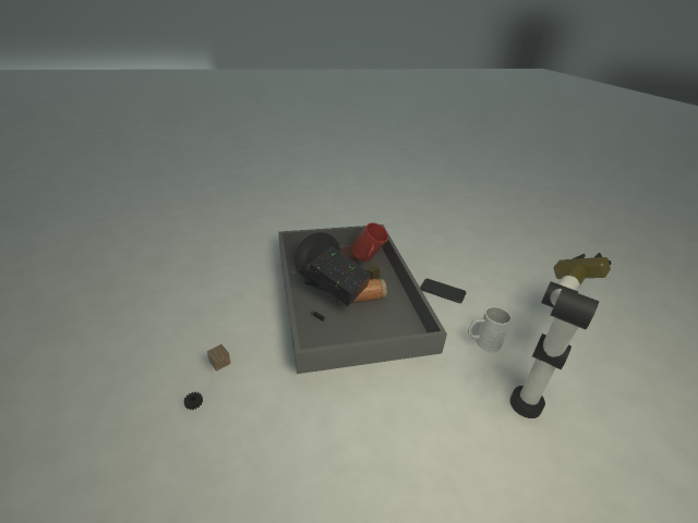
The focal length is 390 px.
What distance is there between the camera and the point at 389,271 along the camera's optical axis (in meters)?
1.389

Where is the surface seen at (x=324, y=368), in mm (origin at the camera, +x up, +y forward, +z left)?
(-277, 1016, 63)

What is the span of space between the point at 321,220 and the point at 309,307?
568 mm

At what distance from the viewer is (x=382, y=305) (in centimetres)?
123.6

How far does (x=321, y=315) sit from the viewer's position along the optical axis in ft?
3.822

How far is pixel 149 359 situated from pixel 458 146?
225.9 centimetres

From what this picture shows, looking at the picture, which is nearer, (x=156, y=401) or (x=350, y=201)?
(x=156, y=401)

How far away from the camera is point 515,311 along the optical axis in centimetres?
124.8

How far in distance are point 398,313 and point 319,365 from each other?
1.069 ft

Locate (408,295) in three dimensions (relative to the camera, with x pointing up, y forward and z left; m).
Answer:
(-0.111, 1.274, -0.192)

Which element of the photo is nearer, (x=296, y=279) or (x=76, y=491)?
(x=76, y=491)

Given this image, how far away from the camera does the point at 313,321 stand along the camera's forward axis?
1161mm

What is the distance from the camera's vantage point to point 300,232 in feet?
4.759

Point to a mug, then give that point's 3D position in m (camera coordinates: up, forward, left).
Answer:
(368, 244), at (0.058, 1.346, -0.065)

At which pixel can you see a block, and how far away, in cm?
(218, 357), 98.5 cm

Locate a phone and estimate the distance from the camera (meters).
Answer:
(443, 290), 1.306 meters

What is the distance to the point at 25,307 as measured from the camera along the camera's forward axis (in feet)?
3.806

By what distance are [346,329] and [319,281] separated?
16.3 cm

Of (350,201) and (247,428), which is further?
(350,201)

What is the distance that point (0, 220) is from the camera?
1.563m
